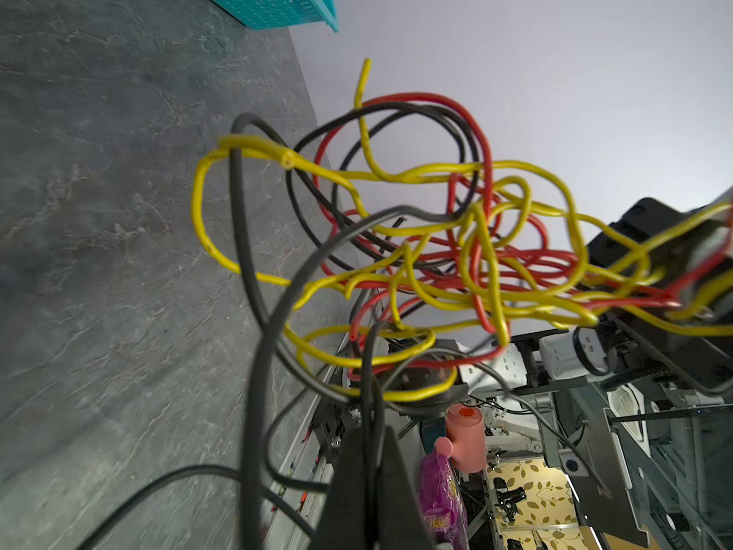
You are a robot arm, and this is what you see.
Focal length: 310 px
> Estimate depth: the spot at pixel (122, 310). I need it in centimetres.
16.4 cm.
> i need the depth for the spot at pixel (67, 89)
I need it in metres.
0.161 m.
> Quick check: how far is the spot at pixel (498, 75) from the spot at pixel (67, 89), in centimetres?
61.0 cm.
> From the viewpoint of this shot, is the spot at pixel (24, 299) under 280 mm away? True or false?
True.
